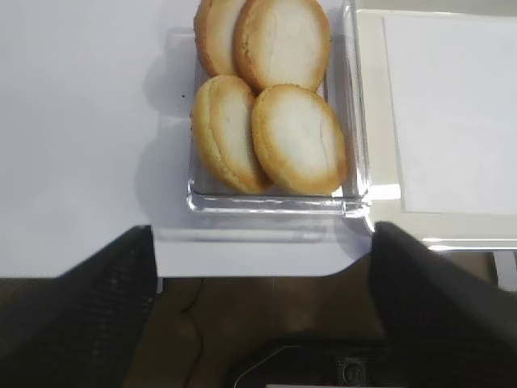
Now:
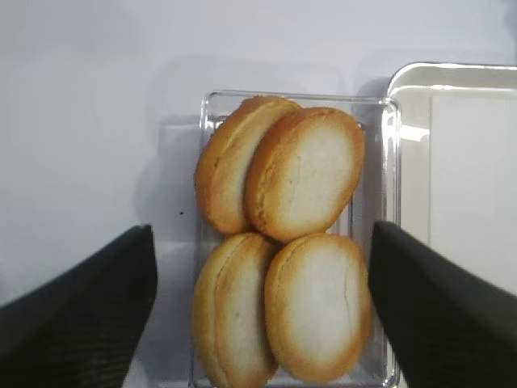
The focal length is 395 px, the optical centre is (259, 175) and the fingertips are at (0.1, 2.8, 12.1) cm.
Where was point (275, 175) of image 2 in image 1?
[256, 21]
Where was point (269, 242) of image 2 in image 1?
[254, 93]
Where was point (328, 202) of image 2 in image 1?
[302, 71]
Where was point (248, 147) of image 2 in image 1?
[236, 4]
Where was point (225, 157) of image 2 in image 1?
[217, 2]
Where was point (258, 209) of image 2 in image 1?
[244, 49]
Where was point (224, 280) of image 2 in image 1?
[218, 89]
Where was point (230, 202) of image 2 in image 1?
[222, 48]
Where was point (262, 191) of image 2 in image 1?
[247, 32]
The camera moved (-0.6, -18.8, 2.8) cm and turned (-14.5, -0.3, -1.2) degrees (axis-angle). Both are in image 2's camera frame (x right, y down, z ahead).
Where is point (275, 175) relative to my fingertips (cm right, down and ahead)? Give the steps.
Same point in image 1: (256, 21)
Lens distortion: small
With the camera's turn undone = (256, 21) rotated by (14.5, 0.3, 1.2) degrees = (263, -110)
Disparity in y = -110 − 175 = -285 px
Pixels from centre = -110 − 175 = -285 px
Depth = (focal length × move down − pixels from centre × move ahead) / disparity = (395 × (-18.8) − (-285) × 2.8) / (-285) = (-7426 − (-798)) / (-285) = -6628 / (-285) = 23.3 cm
Right of the camera = (x − centre x) × depth / focal length = (275 − 259) × 23.3 / 395 = 0.9 cm
Down from the camera = (y − centre y) × depth / focal length = (175 − 175) × 23.3 / 395 = 0.0 cm
Offset = (right, down, depth) − fingertips = (0.9, 0.0, 23.3) − (0.1, 2.8, 12.1) = (0.8, -2.8, 11.2) cm
Would the fingertips close on that exact spot? no
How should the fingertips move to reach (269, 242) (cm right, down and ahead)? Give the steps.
Same point in image 1: (254, 93)
Lens distortion: small
With the camera's turn undone = (254, 93) rotated by (14.5, 0.3, 1.2) degrees = (259, -20)
Disparity in y = -20 − 242 = -262 px
Pixels from centre = -20 − 175 = -195 px
Depth = (focal length × move down − pixels from centre × move ahead) / disparity = (395 × (-18.8) − (-195) × 2.8) / (-262) = (-7426 − (-546)) / (-262) = -6880 / (-262) = 26.3 cm
Right of the camera = (x − centre x) × depth / focal length = (269 − 259) × 26.3 / 395 = 0.7 cm
Down from the camera = (y − centre y) × depth / focal length = (242 − 175) × 26.3 / 395 = 4.5 cm
Offset = (right, down, depth) − fingertips = (0.7, 4.5, 26.3) − (0.1, 2.8, 12.1) = (0.6, 1.7, 14.2) cm
Would the fingertips close on that exact spot? no
